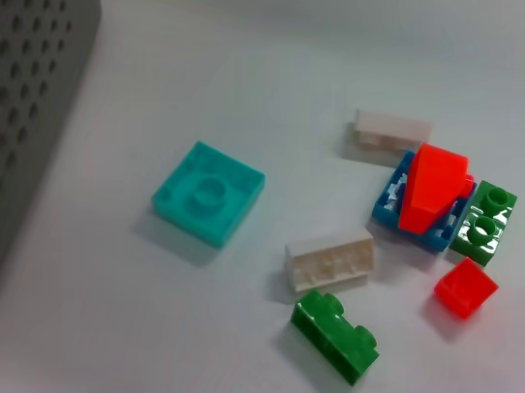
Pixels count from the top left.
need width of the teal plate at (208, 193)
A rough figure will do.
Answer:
3 cm
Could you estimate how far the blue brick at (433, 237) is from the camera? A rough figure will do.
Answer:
23 cm
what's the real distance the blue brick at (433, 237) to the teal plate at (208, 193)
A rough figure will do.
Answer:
9 cm
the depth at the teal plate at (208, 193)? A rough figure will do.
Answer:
23 cm
